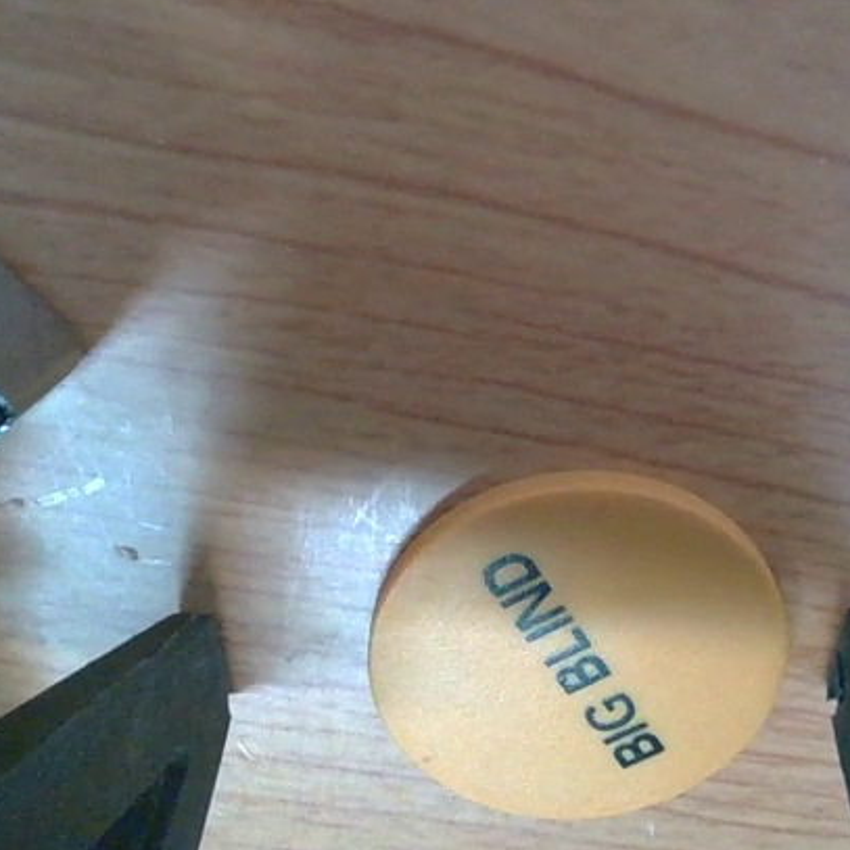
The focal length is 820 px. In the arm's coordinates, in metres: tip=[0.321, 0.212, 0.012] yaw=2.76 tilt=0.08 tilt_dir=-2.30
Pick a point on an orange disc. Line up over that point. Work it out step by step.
Orange disc: pixel (579, 638)
Going straight down, the gripper lands at: (532, 656)
Gap right in the image ≈ 0.005 m
Gap up in the image ≈ 0.004 m
Image right, in the arm's axes = (cos(yaw), sin(yaw)) = (cos(2.76), sin(2.76)) = (-0.928, 0.372)
Image up, in the arm's axes = (-sin(yaw), cos(yaw)) = (-0.372, -0.928)
Move = gap right · image right + gap up · image up = 0.005 · (-0.928, 0.372) + 0.004 · (-0.372, -0.928) = (-0.006, -0.002) m
Goal = tip + move = (0.321, 0.212) + (-0.006, -0.002) = (0.315, 0.210) m
Length of the move = √((-0.006)² + (-0.002)²) = 0.006 m
Lined up already (within 0.02 m)? 0.006 < 0.02, so yes
